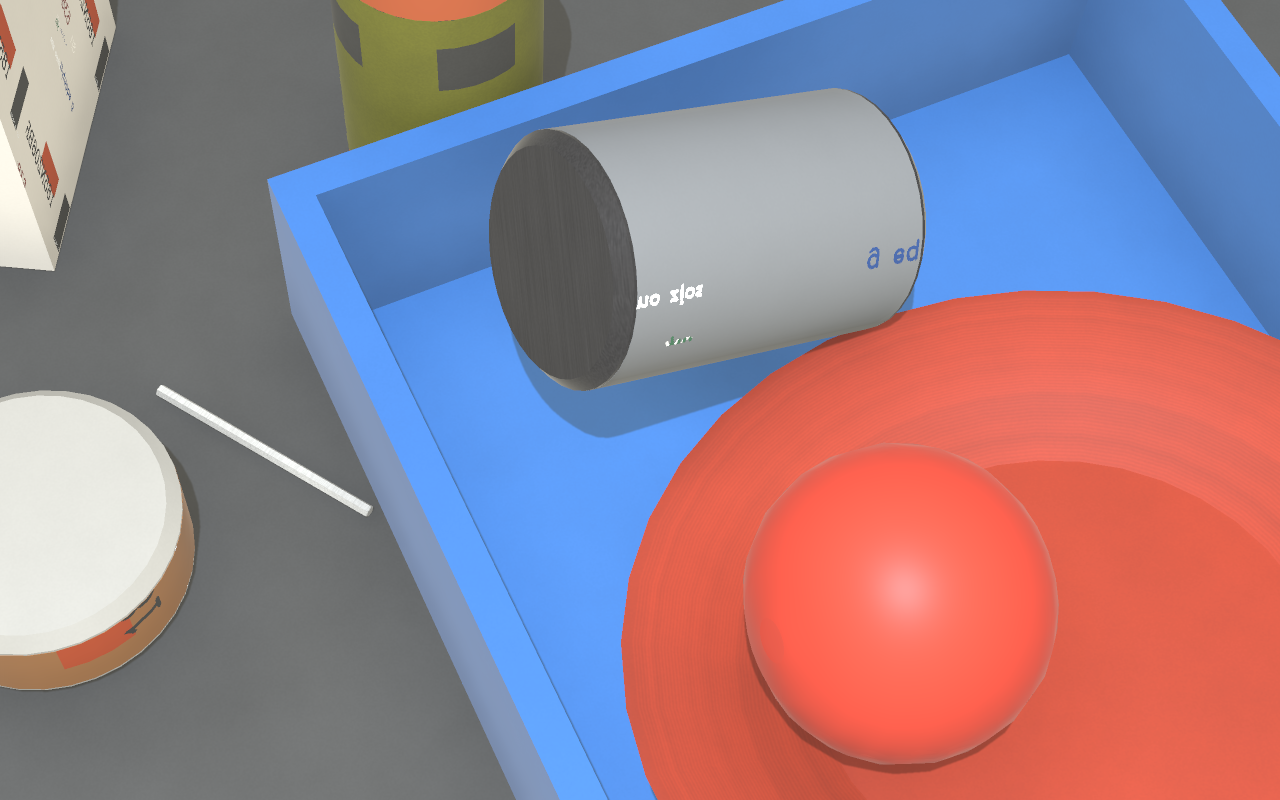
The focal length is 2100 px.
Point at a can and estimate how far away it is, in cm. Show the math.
Position in the image: (704, 234)
Opposite edges: (492, 270), (924, 209)
Apparent size = sqrt((924 - 492)**2 + (270 - 209)**2) = 436 px
True size ~ 12.7 cm
Depth = focal length * true size / apparent size = 2100 * 12.7 / 436 = 61.2 cm
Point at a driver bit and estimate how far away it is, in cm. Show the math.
Position in the image: (264, 450)
Opposite edges: (158, 389), (371, 512)
Apparent size = sqrt((371 - 158)**2 + (512 - 389)**2) = 246 px
True size ~ 8.0 cm
Depth = focal length * true size / apparent size = 2100 * 8.0 / 246 = 68.3 cm
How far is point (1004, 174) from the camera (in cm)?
71.8
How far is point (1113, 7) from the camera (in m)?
0.707
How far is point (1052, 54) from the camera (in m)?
0.740
